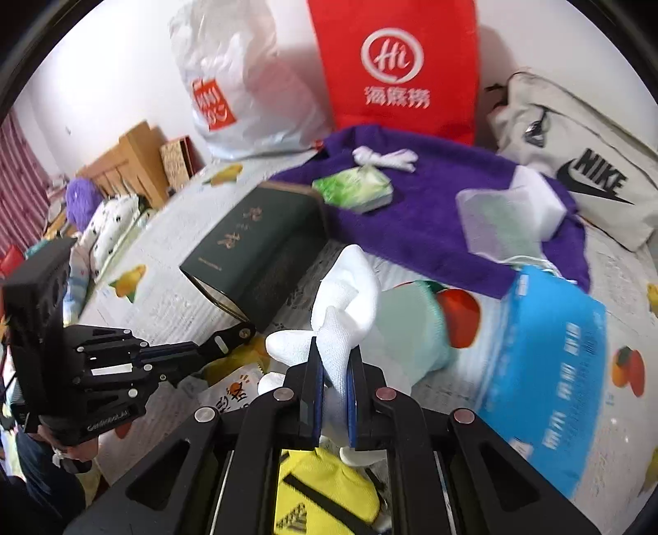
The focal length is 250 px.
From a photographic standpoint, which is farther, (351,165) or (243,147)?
(243,147)

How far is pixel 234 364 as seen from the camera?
0.193m

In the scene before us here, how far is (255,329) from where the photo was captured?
20.6cm

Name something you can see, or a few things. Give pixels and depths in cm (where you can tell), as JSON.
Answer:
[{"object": "mint-green cuff", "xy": [411, 325]}, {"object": "purple towel", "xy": [432, 214], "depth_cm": 25.2}, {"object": "white knit glove", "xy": [346, 288], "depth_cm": 13.0}, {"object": "blue tissue pack", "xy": [547, 350]}]

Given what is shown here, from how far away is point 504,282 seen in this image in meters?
0.171

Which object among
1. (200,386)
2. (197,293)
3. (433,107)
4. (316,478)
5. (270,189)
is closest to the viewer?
(316,478)

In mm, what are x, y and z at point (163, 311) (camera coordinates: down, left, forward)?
(36, 194, 240)

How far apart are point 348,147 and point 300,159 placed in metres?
0.087

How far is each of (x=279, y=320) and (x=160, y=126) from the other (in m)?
0.905

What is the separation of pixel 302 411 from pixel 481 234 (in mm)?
236

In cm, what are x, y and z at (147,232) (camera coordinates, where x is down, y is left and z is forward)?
(-8.3, 32.7, 34.9)

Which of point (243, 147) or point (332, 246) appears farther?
point (243, 147)

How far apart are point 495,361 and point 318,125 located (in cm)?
42.4

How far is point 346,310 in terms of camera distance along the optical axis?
123 mm

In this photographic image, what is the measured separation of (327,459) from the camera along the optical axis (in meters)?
0.114

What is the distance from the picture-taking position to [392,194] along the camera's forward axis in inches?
11.03

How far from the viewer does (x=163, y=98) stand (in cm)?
51.4

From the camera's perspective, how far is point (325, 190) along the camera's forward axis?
25.3cm
